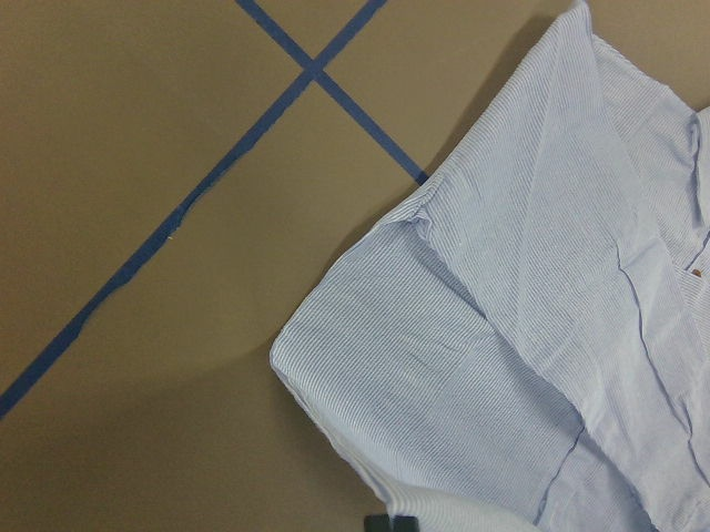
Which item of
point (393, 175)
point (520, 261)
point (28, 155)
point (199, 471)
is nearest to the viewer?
point (28, 155)

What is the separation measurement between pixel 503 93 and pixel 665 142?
0.18 meters

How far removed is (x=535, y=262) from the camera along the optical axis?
0.43 metres

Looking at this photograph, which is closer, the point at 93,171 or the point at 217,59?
the point at 93,171

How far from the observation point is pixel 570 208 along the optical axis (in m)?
0.44

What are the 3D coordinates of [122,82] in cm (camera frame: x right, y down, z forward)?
(-15.0, -12.0, 33.1)

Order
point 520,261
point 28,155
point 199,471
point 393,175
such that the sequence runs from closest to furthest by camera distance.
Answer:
point 28,155 → point 199,471 → point 393,175 → point 520,261

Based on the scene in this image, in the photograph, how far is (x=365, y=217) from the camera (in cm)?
38.3

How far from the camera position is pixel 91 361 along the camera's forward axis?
32.8cm

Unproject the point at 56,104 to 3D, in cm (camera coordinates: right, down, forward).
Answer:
(-18.6, -10.2, 32.0)

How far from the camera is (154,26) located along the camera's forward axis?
337 millimetres

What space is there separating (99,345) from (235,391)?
0.303 ft

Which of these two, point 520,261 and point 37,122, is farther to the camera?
point 520,261

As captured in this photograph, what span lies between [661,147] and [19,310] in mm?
530

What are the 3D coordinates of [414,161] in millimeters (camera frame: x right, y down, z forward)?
(45, -83, 396)

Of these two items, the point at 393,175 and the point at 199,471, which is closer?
the point at 199,471

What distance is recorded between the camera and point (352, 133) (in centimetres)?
38.0

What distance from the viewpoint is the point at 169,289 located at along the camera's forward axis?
341 mm

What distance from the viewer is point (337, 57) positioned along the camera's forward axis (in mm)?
376

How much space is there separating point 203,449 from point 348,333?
0.13 metres

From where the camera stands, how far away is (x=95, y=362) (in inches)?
12.92

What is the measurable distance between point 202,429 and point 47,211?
6.75 inches

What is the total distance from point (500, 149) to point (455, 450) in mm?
243
